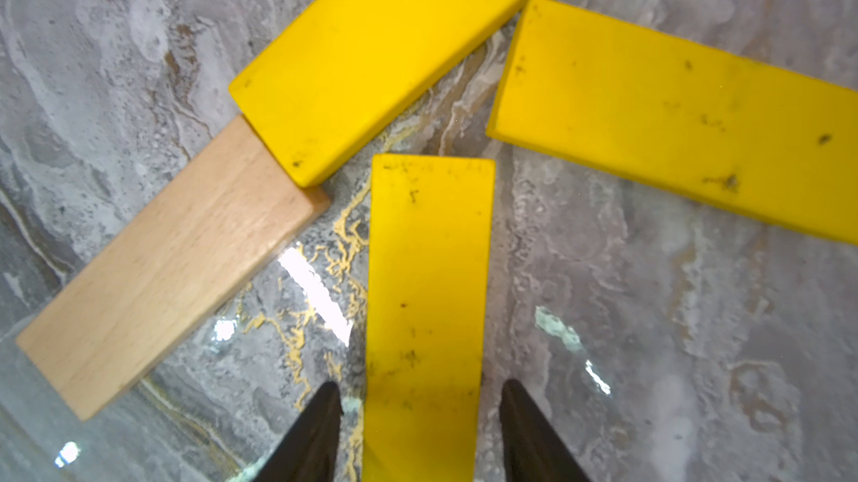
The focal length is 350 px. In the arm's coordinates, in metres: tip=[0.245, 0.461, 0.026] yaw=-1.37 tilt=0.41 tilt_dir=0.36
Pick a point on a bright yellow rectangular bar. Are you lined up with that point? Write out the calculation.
Bright yellow rectangular bar: at (432, 195)
Where the gripper would land: (418, 402)
Gap right in the image ~ 0.004 m
Gap up in the image ~ 0.052 m
Image right, in the arm's axes = (cos(yaw), sin(yaw)) = (cos(-1.37), sin(-1.37)) = (0.199, -0.980)
Image up, in the arm's axes = (-sin(yaw), cos(yaw)) = (0.980, 0.199)
Move = gap right * image right + gap up * image up = 0.004 * (0.199, -0.980) + 0.052 * (0.980, 0.199) = (0.052, 0.006) m
Goal = tip + move = (0.245, 0.461) + (0.052, 0.006) = (0.297, 0.467) m
Distance to move = sqrt(0.052**2 + 0.006**2) = 0.052 m
Lined up (within 0.02 m)? 0.052 >= 0.02, so no
